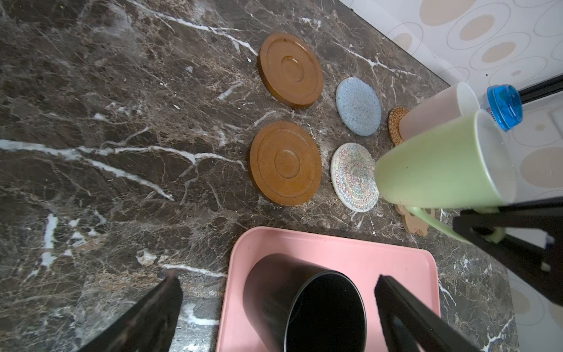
Prompt: I need to line up with the whitish woven coaster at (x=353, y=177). How far sideways (m)?
Response: 0.121 meters to the right

Prompt: I need to line up with the pale green mug. How far sideways (m)?
Response: 0.148 meters to the right

Prompt: How far to go forward till I'm level with the whitish woven coaster (m)?
Response: roughly 0.220 meters

Prompt: How far ahead of your fingertips is the pale green mug, counting only the way the gripper faces (m)?
Response: roughly 0.100 meters

Prompt: In the gripper's own coordinates, how far up or down is the pale green mug from its approach axis (m)?
Response: 0.011 meters up

